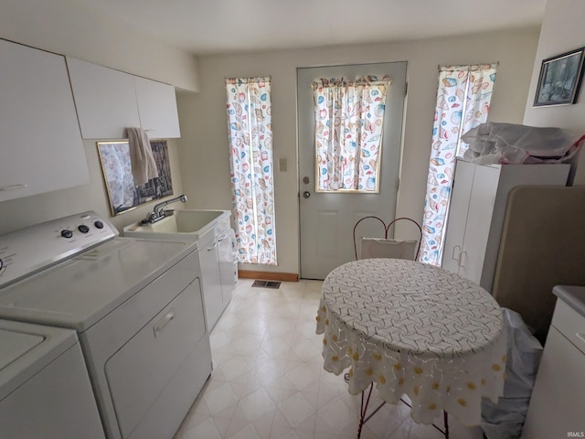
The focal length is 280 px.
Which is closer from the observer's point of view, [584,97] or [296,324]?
[584,97]

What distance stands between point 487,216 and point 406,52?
5.34 ft

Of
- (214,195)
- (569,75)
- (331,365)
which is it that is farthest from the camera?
(214,195)

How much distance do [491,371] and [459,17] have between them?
214 centimetres

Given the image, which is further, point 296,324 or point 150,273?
point 296,324

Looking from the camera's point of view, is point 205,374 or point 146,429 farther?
point 205,374

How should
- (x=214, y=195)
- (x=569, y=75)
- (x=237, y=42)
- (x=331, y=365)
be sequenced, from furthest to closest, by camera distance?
(x=214, y=195) > (x=237, y=42) > (x=569, y=75) > (x=331, y=365)

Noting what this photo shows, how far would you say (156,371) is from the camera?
52.6 inches

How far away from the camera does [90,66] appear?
150 centimetres

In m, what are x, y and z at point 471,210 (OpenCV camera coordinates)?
(1.15, -0.06, 1.80)

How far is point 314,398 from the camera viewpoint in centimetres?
175

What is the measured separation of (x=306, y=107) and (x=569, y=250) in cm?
217

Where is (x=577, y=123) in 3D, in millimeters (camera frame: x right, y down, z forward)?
(1487, -504, 1468)

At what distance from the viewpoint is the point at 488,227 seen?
157cm

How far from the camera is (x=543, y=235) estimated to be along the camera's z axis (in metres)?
1.49

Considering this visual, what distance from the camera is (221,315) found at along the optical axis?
256cm

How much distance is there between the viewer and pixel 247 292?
296 cm

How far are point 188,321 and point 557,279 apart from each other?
6.70 feet

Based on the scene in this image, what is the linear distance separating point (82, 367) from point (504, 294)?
2009mm

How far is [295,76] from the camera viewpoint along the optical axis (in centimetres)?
260

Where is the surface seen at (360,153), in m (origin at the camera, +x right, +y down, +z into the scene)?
(0.65, -0.63, 2.67)

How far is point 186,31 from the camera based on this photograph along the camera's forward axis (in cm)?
202

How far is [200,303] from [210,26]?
1.86 metres
